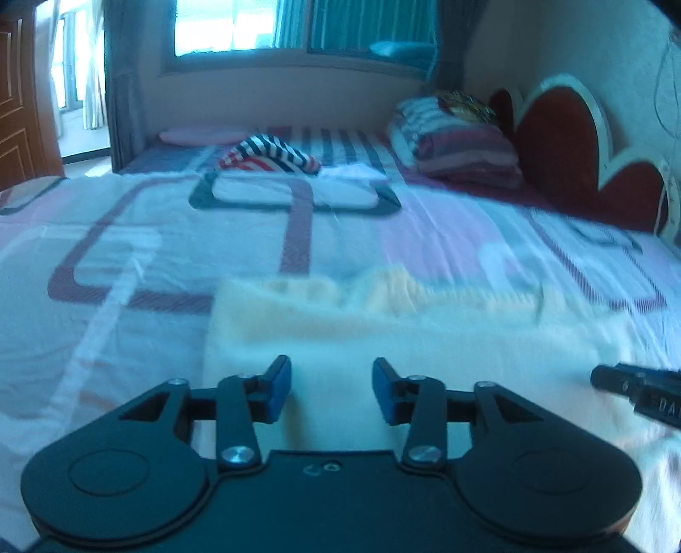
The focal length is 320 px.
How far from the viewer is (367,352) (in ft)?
0.62

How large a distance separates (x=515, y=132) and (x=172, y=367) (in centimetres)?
181.9

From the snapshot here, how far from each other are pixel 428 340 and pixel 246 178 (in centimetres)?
31.9

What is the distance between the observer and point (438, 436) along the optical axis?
67 mm

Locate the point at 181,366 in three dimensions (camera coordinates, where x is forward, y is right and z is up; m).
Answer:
(0.179, -0.095, -0.048)

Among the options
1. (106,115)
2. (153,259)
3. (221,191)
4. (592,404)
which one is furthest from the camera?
(106,115)

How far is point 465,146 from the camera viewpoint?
113.7 cm

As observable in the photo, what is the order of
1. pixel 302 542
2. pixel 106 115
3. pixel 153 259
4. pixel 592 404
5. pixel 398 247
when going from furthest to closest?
pixel 106 115
pixel 398 247
pixel 153 259
pixel 592 404
pixel 302 542

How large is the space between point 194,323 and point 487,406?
192 mm

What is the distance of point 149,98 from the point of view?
1.44m

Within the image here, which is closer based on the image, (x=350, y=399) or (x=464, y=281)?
(x=350, y=399)

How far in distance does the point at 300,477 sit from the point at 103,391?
17.1 cm

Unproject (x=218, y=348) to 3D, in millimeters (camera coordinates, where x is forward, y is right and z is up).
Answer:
(179, -68, -36)

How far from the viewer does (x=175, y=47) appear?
4.365 ft

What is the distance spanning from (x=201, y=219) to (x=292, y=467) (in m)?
0.30

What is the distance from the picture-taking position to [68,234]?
0.27 m

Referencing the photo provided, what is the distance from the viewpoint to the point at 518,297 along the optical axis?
0.839ft

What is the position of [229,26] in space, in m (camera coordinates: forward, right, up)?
(1.435, -0.671, 1.704)

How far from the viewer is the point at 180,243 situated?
27.7cm

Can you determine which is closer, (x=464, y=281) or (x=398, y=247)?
(x=464, y=281)

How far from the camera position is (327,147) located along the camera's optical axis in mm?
1390

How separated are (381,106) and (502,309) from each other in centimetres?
178.0
